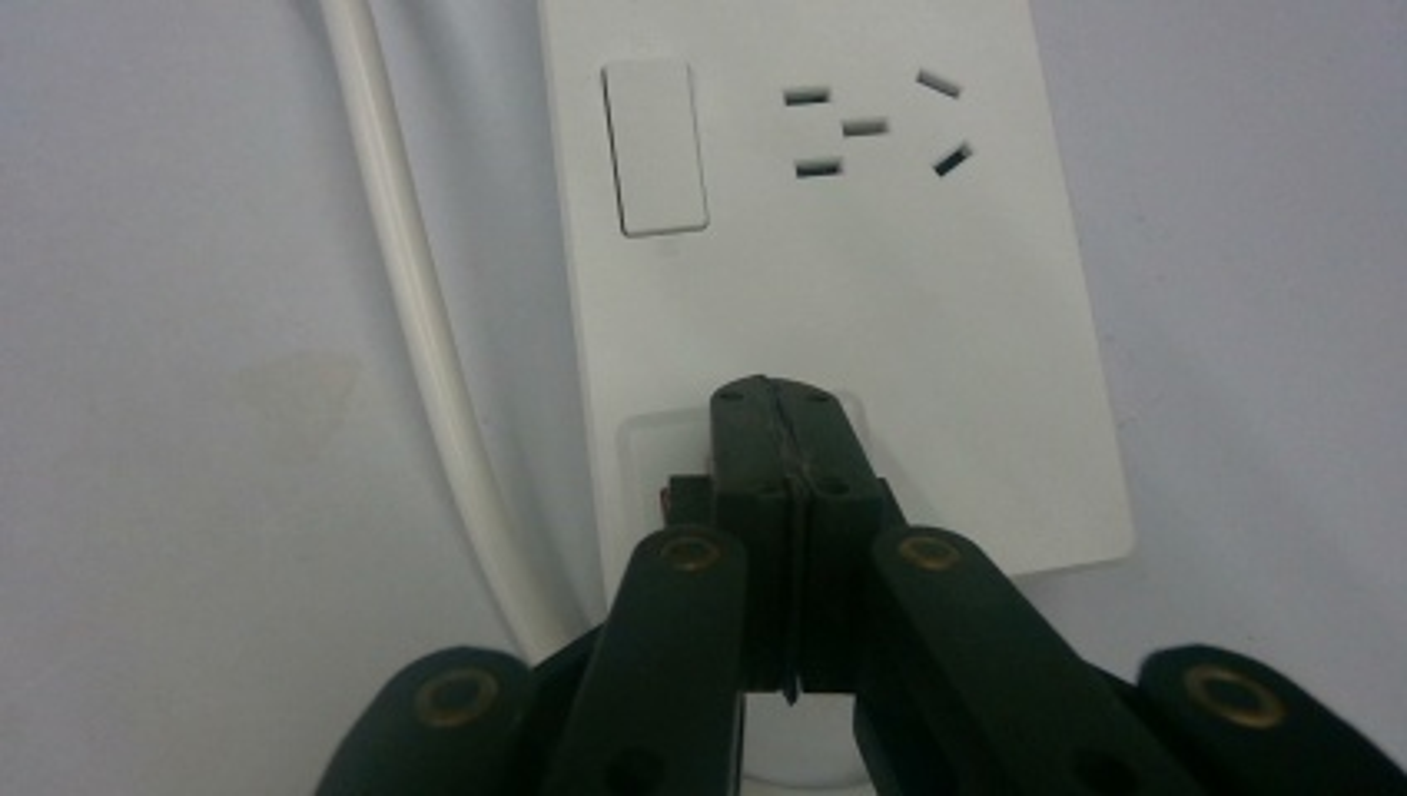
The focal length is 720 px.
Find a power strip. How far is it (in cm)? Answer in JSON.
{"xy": [817, 203], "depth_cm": 11.6}
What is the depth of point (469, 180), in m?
0.14
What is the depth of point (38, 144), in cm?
13.3
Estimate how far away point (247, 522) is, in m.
0.13
